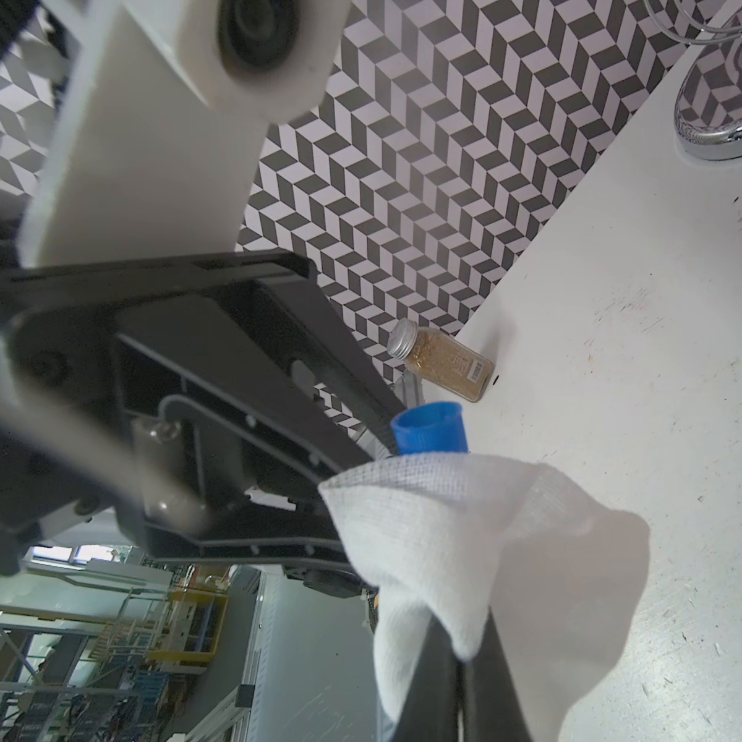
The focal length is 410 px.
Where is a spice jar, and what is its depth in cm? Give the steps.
Position in the image: (435, 357)
Endpoints: (390, 333), (487, 381)
Size in the image = sqrt((487 - 390)^2 + (381 - 333)^2) = 108 px
Actual size ≈ 11.9 cm
Depth = focal length * actual size / size in the image = 410 * 11.9 / 108 = 45.2 cm
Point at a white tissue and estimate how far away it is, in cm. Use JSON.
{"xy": [411, 506], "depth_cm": 8.2}
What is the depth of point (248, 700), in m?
0.629
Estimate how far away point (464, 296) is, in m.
0.591
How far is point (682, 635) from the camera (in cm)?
22.8
